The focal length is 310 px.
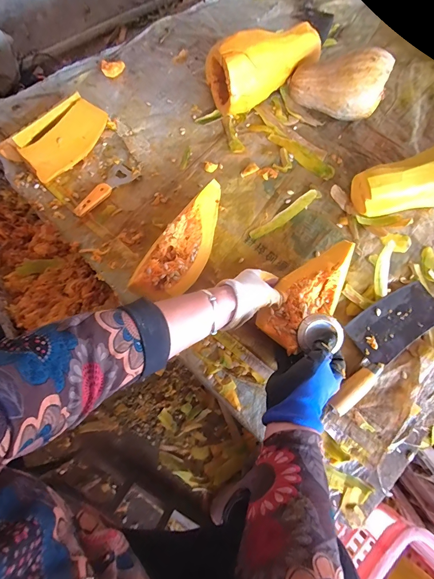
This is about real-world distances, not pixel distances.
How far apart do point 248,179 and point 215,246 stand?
0.531 ft

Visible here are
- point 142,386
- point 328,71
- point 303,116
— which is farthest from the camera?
point 142,386

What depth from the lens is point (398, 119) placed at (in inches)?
25.76

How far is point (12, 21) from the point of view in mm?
1174

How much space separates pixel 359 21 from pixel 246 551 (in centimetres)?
106.7

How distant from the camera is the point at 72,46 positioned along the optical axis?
114.4 cm

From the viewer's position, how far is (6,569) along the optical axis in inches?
7.00

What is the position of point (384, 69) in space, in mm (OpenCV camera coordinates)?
(304, -399, 554)

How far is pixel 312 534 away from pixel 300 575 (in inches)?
1.20

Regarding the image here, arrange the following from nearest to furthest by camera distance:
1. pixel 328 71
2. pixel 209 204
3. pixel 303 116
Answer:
pixel 209 204, pixel 328 71, pixel 303 116

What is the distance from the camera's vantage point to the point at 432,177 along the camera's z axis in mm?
513

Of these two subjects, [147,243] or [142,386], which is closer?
[147,243]

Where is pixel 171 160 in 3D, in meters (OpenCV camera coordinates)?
(-0.094, -0.264, 0.624)

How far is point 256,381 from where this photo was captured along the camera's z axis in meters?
0.48

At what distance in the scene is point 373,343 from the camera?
49.0 centimetres

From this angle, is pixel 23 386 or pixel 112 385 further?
pixel 112 385

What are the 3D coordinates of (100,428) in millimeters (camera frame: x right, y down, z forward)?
(-286, 342, 754)

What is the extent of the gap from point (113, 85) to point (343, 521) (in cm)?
91.9

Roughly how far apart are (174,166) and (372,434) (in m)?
0.59

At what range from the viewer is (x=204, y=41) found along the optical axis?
0.73m

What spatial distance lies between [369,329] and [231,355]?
231mm

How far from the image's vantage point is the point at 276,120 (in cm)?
65.4
